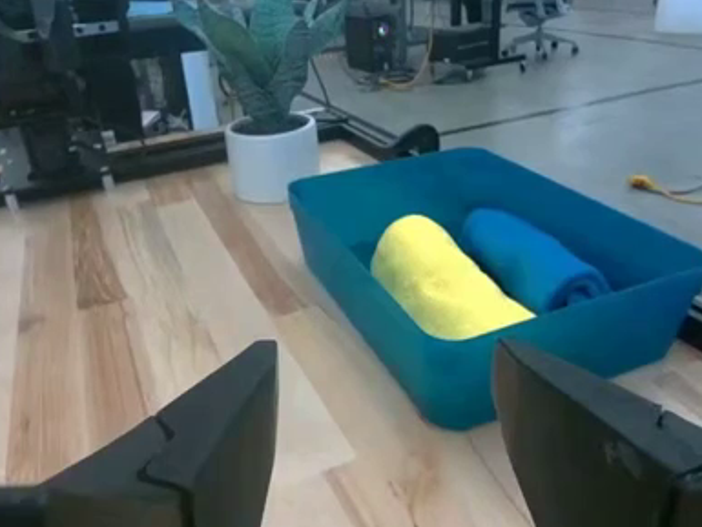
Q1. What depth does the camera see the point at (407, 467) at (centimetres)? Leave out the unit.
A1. 30

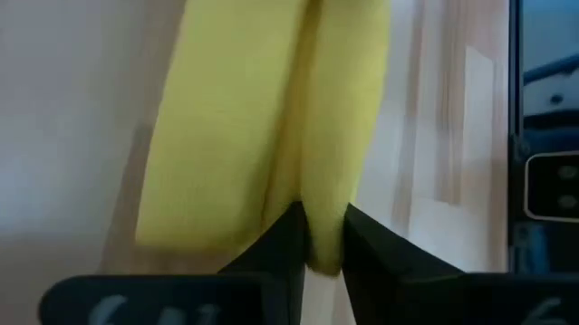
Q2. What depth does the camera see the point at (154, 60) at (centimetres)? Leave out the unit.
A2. 10

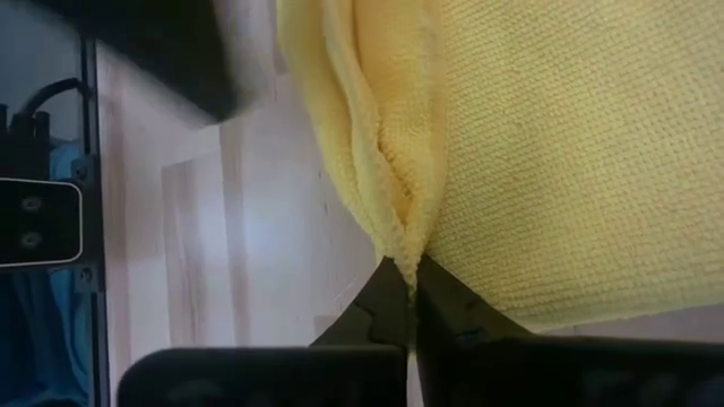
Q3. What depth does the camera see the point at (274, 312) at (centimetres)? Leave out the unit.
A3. 15

